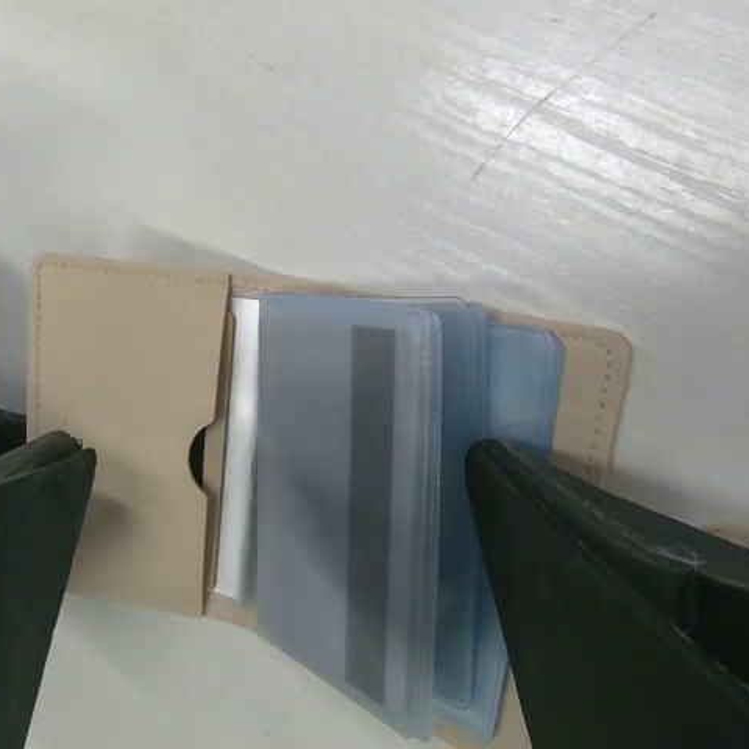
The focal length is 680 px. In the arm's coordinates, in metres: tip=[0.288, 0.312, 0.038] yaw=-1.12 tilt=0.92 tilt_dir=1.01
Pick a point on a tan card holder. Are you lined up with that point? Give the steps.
Tan card holder: pixel (124, 412)
Going straight down, the gripper lands at: (309, 443)
Gap right in the picture: about -0.062 m
Gap up in the picture: about 0.000 m
Picture right, in the arm's axes = (cos(yaw), sin(yaw)) = (cos(-1.12), sin(-1.12)) = (0.436, -0.900)
Picture up, in the arm's axes = (-sin(yaw), cos(yaw)) = (0.900, 0.436)
Move = gap right * picture right + gap up * picture up = -0.062 * (0.436, -0.900) + 0.000 * (0.900, 0.436) = (-0.027, 0.056) m
Target = tip + move = (0.288, 0.312) + (-0.027, 0.056) = (0.261, 0.368) m
Distance to move = sqrt((-0.027)^2 + 0.056^2) = 0.062 m
Lined up (within 0.02 m)? 0.062 >= 0.02, so no
